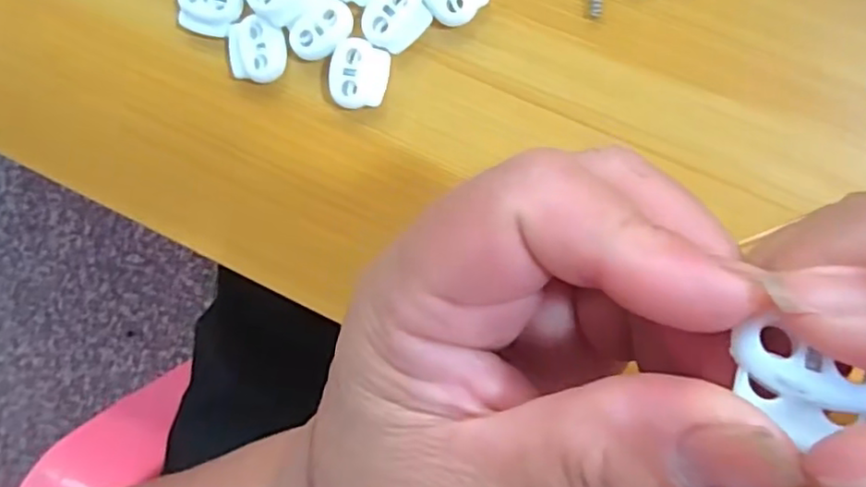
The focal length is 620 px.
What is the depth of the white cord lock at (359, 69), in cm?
19.9
